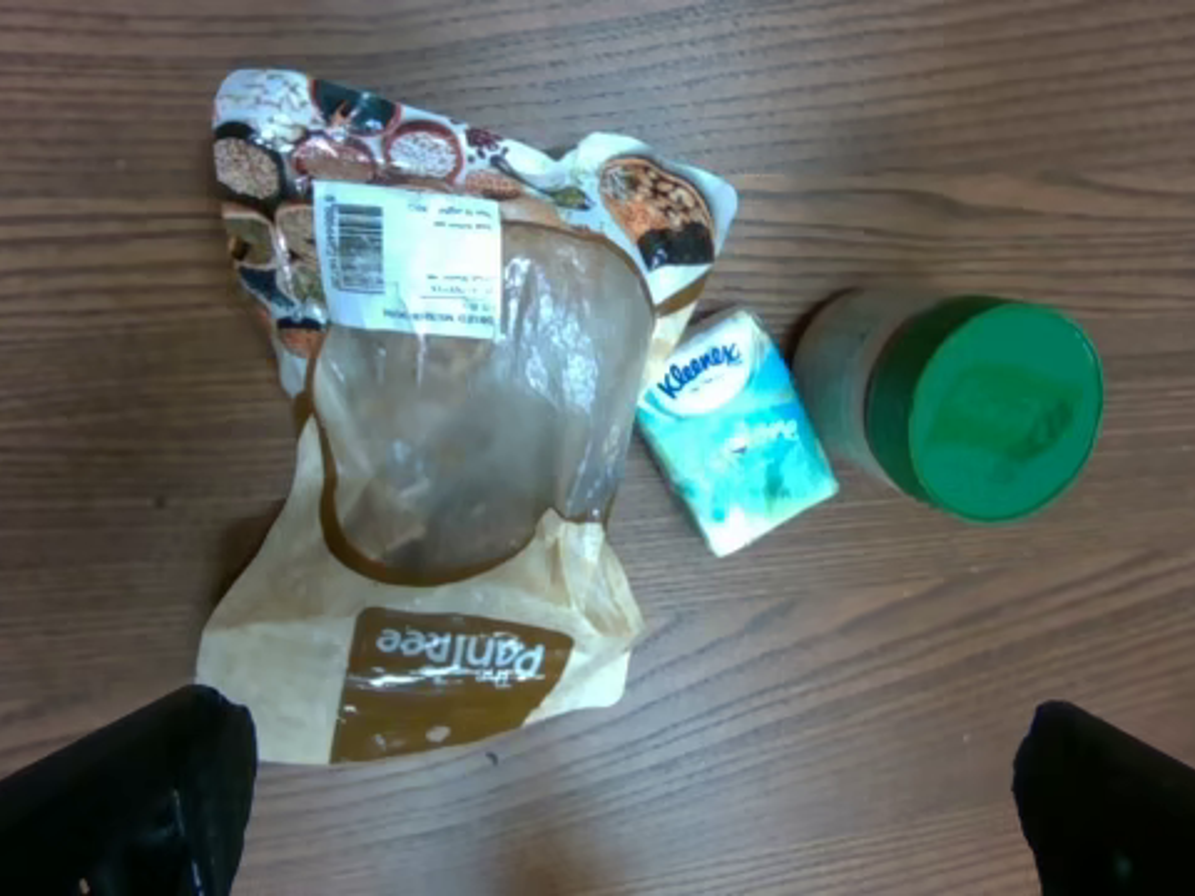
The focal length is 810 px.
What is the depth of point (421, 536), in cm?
25.5
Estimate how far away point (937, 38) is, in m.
0.29
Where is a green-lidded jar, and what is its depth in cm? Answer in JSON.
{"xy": [954, 394], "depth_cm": 23.0}
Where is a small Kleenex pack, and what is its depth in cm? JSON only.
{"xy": [720, 414], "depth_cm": 27.4}
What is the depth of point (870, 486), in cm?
32.6
